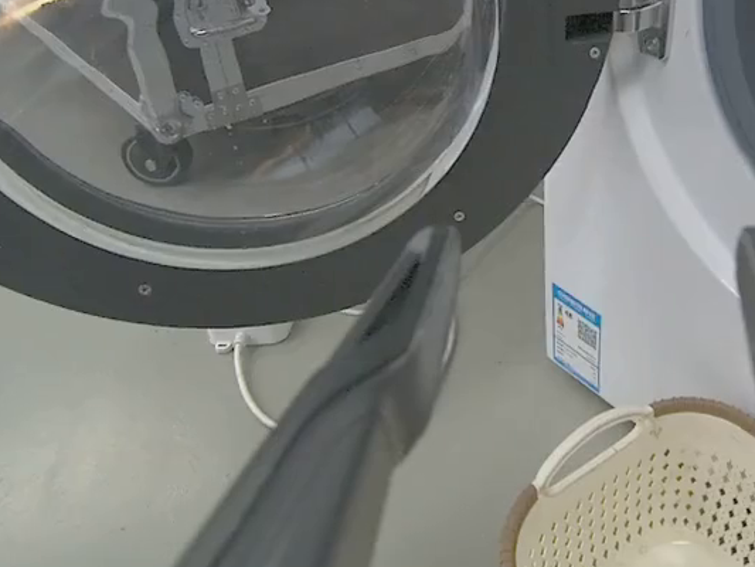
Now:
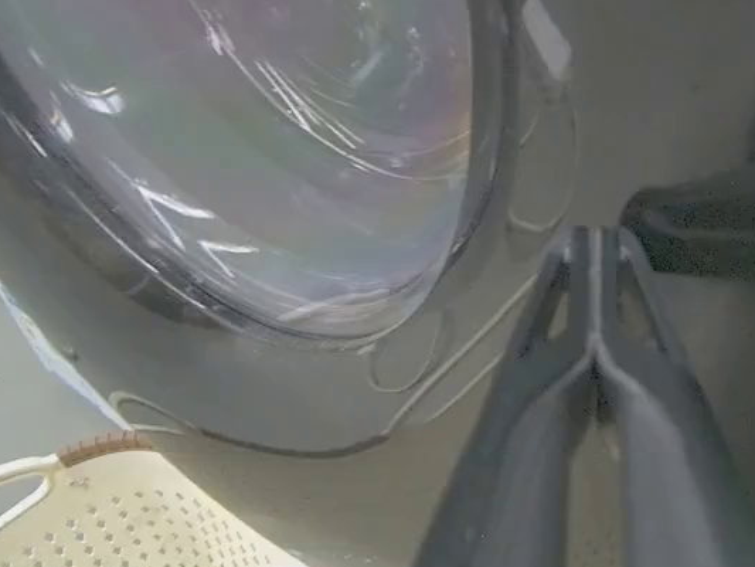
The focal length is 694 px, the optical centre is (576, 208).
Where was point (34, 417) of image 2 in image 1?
[530, 398]
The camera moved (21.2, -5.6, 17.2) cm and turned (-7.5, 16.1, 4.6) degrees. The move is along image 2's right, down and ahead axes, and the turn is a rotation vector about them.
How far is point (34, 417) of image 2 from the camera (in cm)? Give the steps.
Match in image 1: (530, 398)
Lens distortion: too large to triangulate
Depth by eye ≈ 58.3 cm
